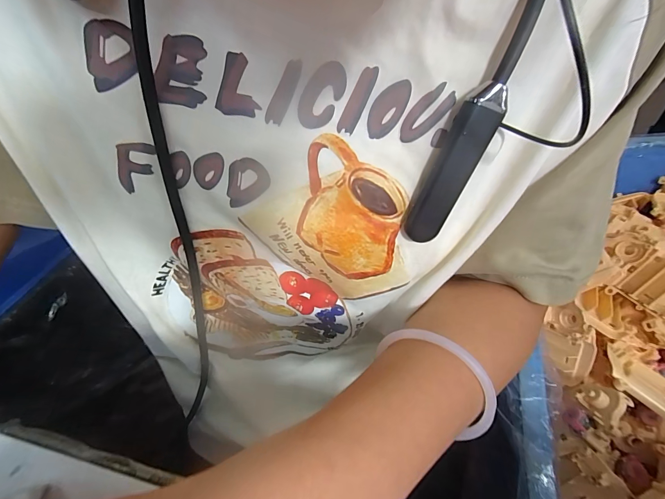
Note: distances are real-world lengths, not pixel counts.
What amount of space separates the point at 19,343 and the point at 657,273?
70.4 centimetres

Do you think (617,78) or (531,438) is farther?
(531,438)

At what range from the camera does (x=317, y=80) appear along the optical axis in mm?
135

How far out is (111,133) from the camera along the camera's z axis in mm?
143

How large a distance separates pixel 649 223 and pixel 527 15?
0.460 m

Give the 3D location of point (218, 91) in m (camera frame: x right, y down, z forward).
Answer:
(-0.053, -0.073, 0.137)

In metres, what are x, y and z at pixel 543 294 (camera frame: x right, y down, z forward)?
(0.130, 0.028, 0.185)

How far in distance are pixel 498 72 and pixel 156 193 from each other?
16.5 cm

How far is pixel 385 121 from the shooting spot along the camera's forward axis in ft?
0.449

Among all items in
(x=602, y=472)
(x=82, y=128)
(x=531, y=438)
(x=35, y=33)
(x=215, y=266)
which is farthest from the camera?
(x=602, y=472)

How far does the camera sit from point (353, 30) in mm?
124

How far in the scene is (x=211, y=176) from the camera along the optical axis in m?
0.145

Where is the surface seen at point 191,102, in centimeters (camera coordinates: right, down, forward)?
(-6.5, -6.7, 13.7)

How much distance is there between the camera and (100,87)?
0.422 feet

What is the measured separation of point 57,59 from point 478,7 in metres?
0.170

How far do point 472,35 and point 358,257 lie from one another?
4.25 inches

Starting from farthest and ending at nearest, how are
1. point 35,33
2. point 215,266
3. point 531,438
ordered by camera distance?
point 531,438 → point 215,266 → point 35,33

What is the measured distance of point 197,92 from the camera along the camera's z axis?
0.136 meters

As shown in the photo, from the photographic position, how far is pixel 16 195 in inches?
6.79

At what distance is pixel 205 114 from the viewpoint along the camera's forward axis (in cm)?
13.9

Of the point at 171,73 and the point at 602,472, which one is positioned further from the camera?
the point at 602,472

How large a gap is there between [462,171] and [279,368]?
8.52 inches

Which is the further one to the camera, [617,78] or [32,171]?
[32,171]
